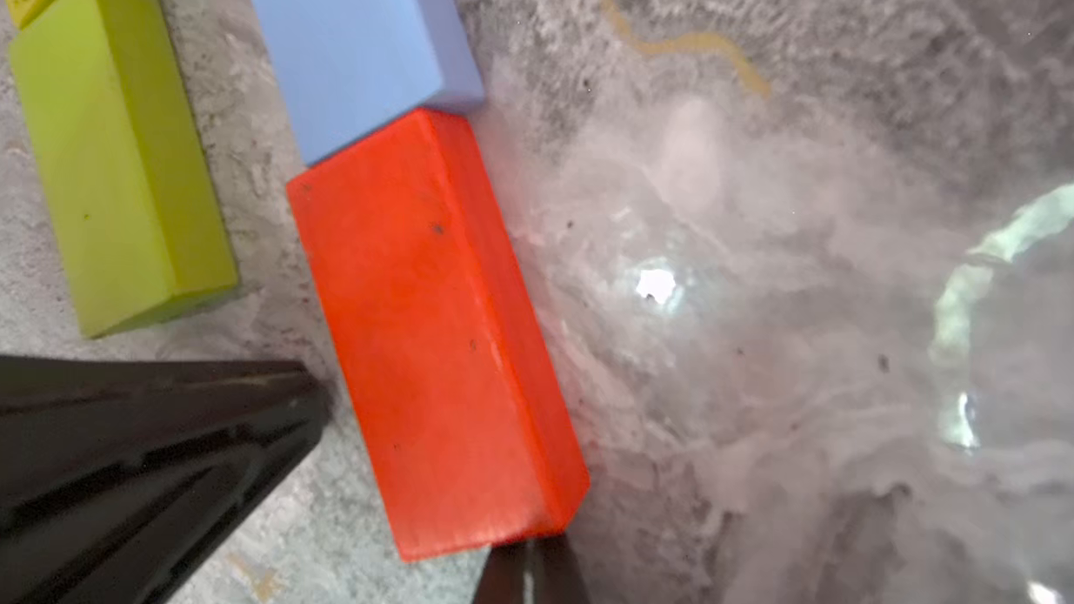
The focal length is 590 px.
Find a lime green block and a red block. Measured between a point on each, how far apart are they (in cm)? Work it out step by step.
Lime green block: pixel (108, 113), depth ≈ 11.0 cm
Red block: pixel (462, 411), depth ≈ 8.6 cm
Gap across the image ≈ 8.3 cm
Depth gap = 11.0 − 8.6 = 2.4 cm
Straight-line distance = √(gap across the image² + depth gap²) = √(8.3² + 2.4²) = 8.6 cm
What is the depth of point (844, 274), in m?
0.079
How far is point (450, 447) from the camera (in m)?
0.087
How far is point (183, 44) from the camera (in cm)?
12.2
